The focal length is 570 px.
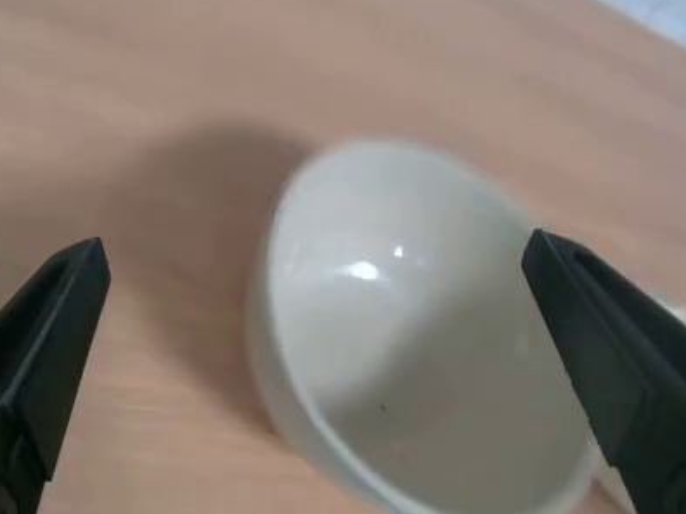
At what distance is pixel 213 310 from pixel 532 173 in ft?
0.941

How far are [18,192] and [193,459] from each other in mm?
118

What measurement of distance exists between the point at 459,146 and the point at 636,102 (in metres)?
0.338

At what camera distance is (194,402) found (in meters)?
0.198

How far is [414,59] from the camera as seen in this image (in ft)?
1.378

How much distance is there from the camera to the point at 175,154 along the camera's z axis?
25.2 cm

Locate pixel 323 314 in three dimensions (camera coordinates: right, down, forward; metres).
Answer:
(-0.010, 0.025, 0.246)

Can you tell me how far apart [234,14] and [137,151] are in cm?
13.3

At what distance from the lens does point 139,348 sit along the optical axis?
7.72 inches

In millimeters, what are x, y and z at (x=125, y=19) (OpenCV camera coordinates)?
(-110, -120, 278)

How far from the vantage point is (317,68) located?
0.348 m

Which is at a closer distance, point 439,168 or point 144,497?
point 144,497

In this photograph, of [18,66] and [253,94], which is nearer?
[18,66]

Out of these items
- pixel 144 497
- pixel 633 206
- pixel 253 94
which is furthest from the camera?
pixel 633 206

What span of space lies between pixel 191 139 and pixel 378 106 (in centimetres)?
14.1

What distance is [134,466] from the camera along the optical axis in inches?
6.89

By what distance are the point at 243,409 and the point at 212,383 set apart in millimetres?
15

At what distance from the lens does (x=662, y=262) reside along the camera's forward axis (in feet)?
1.535

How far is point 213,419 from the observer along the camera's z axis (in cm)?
19.9

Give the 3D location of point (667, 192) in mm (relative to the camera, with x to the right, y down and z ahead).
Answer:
(288, -57, 546)

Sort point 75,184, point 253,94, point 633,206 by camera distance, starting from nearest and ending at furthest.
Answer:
point 75,184 < point 253,94 < point 633,206

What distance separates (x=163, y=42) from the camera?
286 mm
